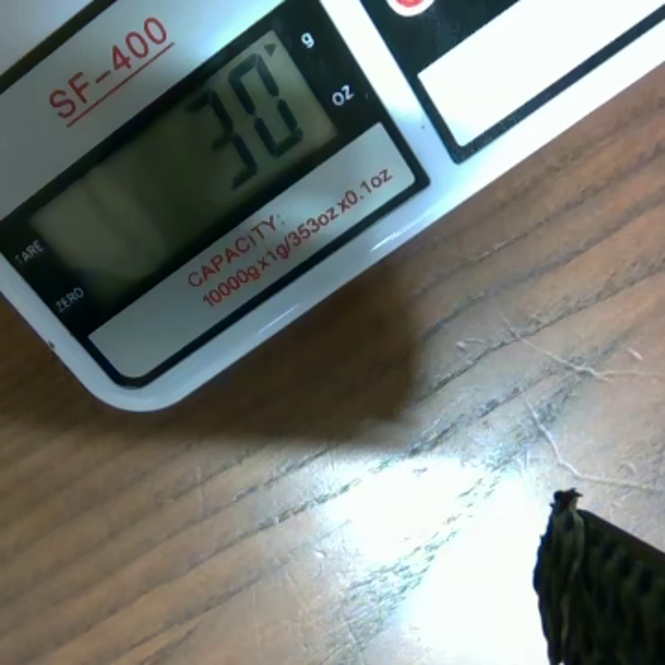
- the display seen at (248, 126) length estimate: 5.1 cm.
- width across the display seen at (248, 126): 1.9 cm.
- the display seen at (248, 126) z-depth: 10.1 cm.
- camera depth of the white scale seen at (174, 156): 10.2 cm.
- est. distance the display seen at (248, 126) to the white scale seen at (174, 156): 1.3 cm.
